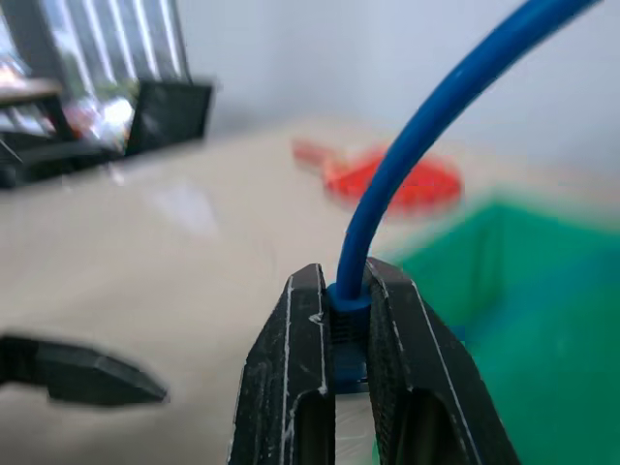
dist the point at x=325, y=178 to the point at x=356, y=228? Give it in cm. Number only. 43.5
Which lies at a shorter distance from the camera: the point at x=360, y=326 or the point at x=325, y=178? point at x=360, y=326
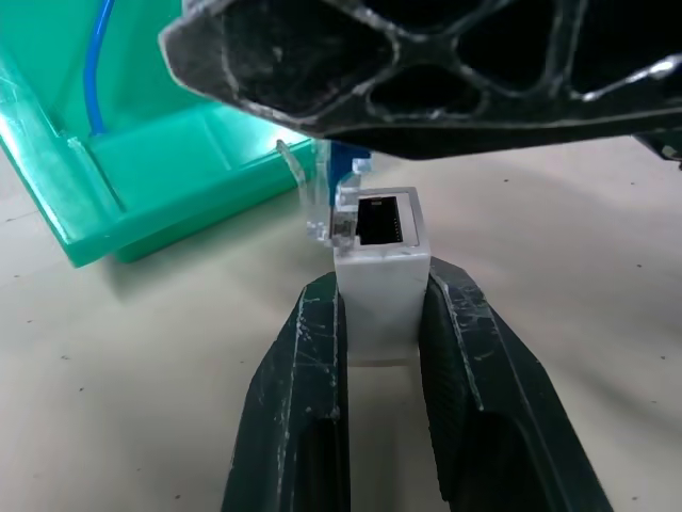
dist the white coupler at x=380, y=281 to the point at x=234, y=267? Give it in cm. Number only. 6.8
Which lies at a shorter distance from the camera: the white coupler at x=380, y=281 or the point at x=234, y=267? white coupler at x=380, y=281
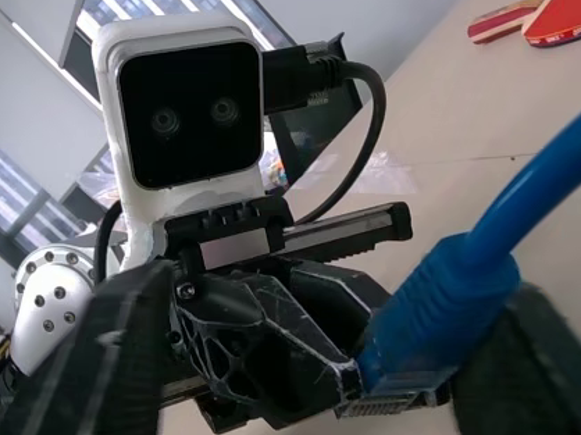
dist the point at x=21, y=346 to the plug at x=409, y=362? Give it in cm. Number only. 24.6
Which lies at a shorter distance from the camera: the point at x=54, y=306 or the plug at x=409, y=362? plug at x=409, y=362
